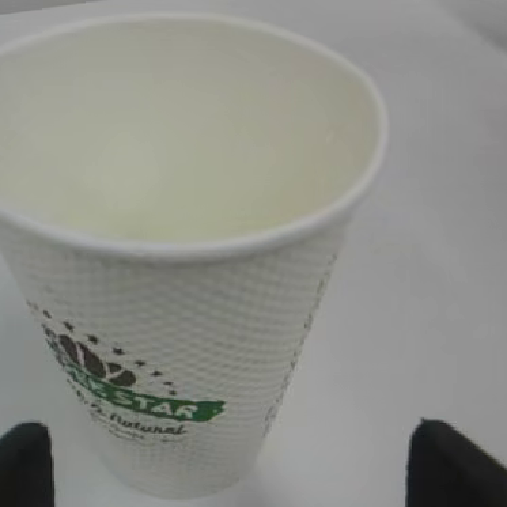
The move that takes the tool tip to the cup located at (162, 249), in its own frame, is 0.4 in to the left, 1.6 in up and 0.1 in forward.
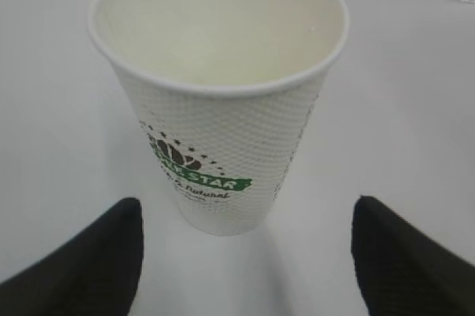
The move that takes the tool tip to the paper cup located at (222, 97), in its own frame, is 0.3 in to the left, 1.6 in up and 0.2 in forward.
